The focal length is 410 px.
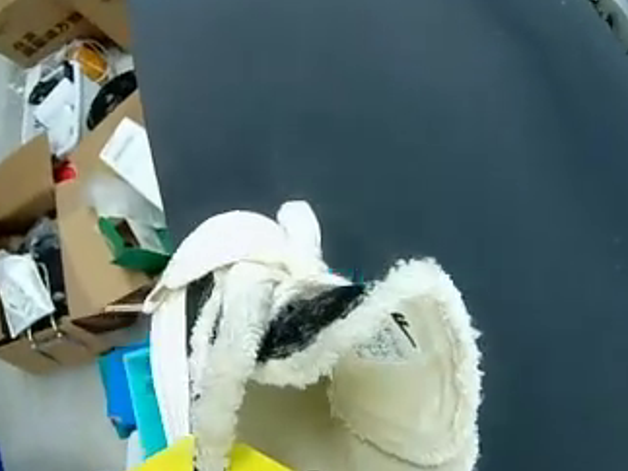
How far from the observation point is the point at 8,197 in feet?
3.735

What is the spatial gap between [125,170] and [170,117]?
13.38 inches

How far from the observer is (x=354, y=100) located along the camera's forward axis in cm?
46.9

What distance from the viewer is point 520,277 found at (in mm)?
390

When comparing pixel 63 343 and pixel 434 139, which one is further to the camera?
pixel 63 343

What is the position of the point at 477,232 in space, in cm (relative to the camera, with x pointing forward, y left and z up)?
(40.9, -17.3, 0.7)

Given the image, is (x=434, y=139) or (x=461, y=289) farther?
(x=434, y=139)

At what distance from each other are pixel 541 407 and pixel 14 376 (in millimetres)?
1938

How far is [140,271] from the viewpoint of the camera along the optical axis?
934mm

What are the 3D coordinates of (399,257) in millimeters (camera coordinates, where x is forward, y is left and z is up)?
(421, -89, -21)

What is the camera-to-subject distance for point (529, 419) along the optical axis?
1.171ft

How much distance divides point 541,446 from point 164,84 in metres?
0.658

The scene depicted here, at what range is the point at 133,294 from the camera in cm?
93.4

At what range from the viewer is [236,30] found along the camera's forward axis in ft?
1.748

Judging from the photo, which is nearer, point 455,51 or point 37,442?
point 455,51

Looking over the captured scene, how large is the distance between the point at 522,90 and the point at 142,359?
1.639ft

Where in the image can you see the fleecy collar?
(413, 368)

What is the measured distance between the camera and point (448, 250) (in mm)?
412
